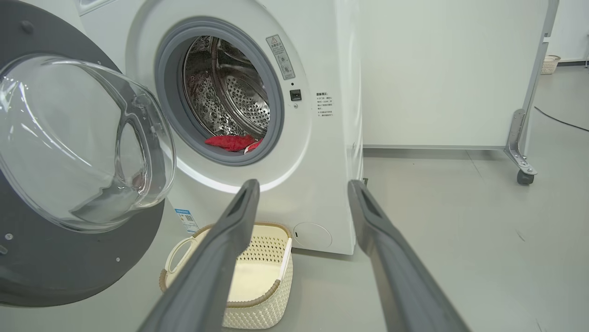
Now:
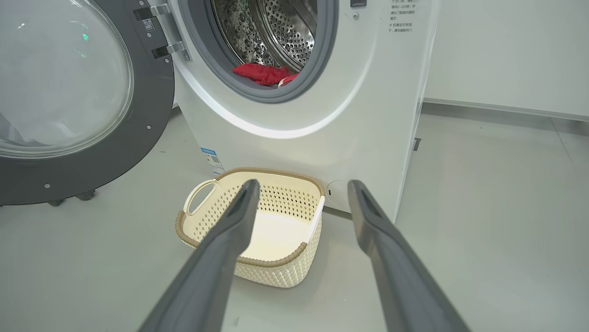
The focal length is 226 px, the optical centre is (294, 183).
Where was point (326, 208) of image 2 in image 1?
[293, 249]
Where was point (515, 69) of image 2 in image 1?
[429, 118]
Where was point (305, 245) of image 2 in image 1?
[279, 282]
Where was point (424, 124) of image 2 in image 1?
[370, 166]
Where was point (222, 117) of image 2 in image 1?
[196, 180]
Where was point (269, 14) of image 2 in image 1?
[231, 90]
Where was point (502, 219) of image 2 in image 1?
[439, 238]
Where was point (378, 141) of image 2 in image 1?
[326, 189]
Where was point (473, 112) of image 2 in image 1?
[407, 152]
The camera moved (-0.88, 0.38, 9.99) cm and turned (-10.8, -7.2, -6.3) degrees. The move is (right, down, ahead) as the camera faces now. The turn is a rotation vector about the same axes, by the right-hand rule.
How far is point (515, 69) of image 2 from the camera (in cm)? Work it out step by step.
Match in image 1: (429, 118)
Lens distortion: too large to triangulate
Depth by eye: about 71.3 cm
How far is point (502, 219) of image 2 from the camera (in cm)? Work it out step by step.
Match in image 1: (439, 238)
Lens distortion: too large to triangulate
Depth by eye: about 55.4 cm
